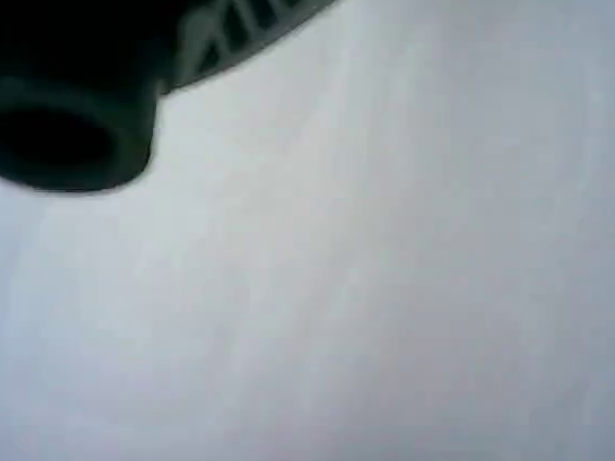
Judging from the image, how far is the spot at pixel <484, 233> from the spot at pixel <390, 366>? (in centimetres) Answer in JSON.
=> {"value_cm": 8.9}
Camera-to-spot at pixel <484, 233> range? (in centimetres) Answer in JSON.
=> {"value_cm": 26.8}
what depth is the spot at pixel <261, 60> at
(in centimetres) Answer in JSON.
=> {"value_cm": 25.5}
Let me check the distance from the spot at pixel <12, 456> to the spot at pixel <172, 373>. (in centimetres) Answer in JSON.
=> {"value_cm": 9.9}
